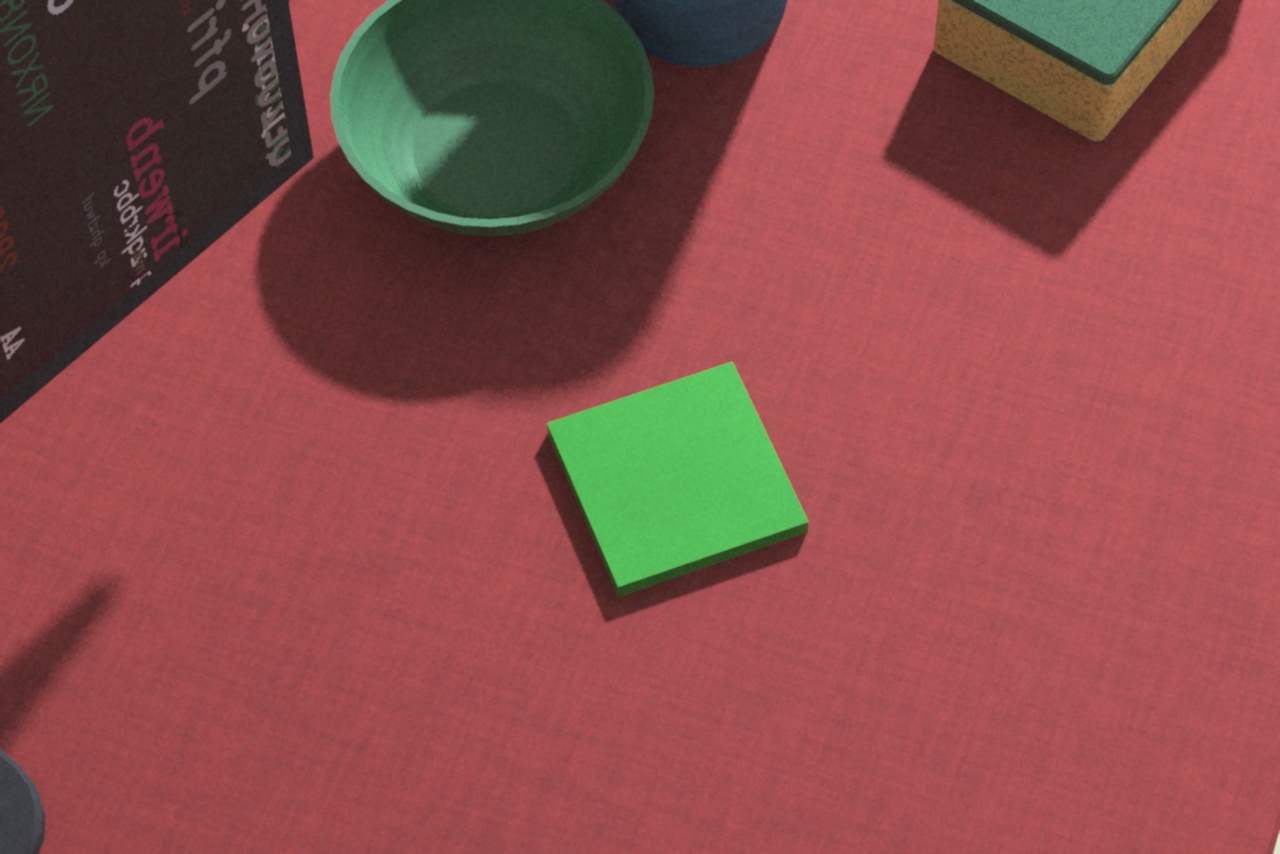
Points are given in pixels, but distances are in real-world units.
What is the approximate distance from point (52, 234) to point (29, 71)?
7.0 centimetres

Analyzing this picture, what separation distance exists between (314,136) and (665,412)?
171mm

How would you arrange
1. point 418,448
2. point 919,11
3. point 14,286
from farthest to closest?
point 919,11
point 418,448
point 14,286

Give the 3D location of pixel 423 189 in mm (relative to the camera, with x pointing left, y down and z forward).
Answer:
(75, -82, 1106)

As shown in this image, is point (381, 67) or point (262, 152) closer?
point (262, 152)

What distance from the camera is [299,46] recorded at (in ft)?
3.760

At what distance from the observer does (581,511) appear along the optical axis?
104.5 cm

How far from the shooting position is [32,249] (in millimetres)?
925

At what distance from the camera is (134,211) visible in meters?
0.956

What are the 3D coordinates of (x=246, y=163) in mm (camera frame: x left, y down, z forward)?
(122, -82, 989)

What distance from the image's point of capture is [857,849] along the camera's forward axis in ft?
3.222

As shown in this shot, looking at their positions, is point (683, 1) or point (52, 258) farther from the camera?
point (683, 1)

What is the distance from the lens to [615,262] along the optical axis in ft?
3.596

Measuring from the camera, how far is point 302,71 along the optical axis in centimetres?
114.0

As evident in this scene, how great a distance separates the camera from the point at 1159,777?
3.260 feet

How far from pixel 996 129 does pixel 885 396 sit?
11.8 cm

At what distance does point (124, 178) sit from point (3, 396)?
0.078m
